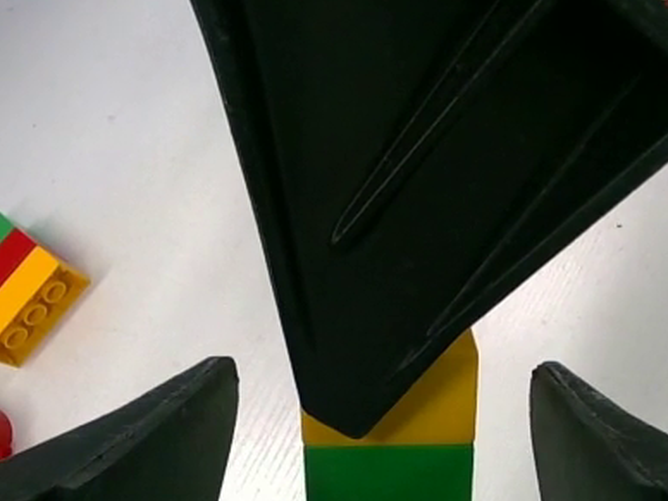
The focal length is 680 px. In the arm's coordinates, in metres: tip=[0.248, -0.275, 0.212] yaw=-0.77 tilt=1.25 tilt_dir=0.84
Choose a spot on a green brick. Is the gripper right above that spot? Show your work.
Green brick: at (362, 486)
Going straight down, the gripper lands at: (377, 374)
Gap right in the picture ≈ 0.000 m
Gap up in the picture ≈ -0.025 m
Picture right, in the arm's axes = (cos(yaw), sin(yaw)) = (cos(-0.77), sin(-0.77)) = (0.718, -0.696)
Picture up, in the arm's axes = (-sin(yaw), cos(yaw)) = (0.696, 0.718)
Move = gap right × picture right + gap up × picture up = 0.000 × (0.718, -0.696) + (-0.025) × (0.696, 0.718) = (-0.017, -0.018) m
New position = tip + move = (0.248, -0.275) + (-0.017, -0.018) = (0.231, -0.293) m
Distance to move = √((-0.017)² + (-0.018)²) = 0.025 m
Lined up (within 0.02 m)? 0.025 ≥ 0.02, so no
